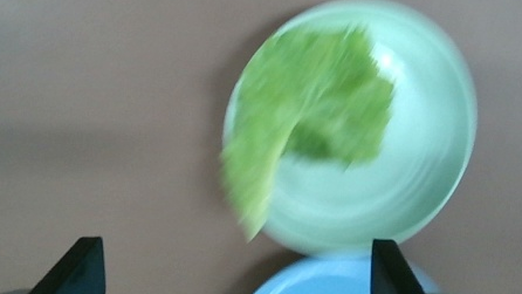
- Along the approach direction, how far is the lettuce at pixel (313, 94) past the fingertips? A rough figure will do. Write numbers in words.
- One hundred seventy-eight millimetres
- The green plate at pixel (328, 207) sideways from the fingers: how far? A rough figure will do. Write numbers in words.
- Right: sixty-one millimetres
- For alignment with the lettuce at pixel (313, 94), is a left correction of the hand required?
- No
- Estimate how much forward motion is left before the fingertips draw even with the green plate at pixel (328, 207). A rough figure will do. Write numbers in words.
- Two hundred six millimetres
